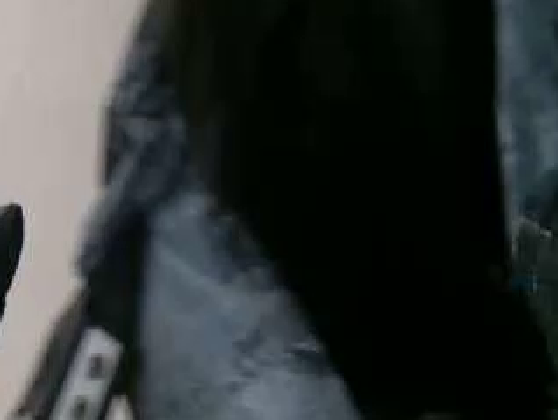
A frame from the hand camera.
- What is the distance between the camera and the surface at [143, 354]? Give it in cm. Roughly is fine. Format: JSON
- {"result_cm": 18}
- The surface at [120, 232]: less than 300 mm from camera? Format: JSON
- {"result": true}
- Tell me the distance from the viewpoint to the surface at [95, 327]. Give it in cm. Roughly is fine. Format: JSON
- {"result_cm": 18}
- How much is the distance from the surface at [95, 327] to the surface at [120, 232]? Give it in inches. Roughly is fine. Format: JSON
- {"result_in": 1}
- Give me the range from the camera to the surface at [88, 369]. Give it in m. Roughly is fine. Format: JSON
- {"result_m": 0.18}
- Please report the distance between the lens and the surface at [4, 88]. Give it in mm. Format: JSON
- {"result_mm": 332}
